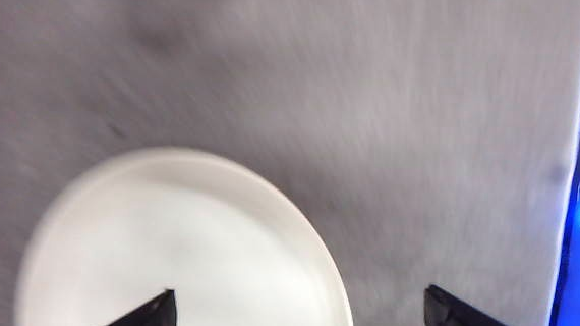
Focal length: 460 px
Operator: Looking at this photo, what's the depth of the plate seen at [158, 219]?
A: 8.4 cm
B: 15.1 cm
C: 27.2 cm
D: 48.8 cm
Robot: C
Operator: You're trying to reach the plate seen at [158, 219]. Move left or right?
A: left
B: right
Robot: A
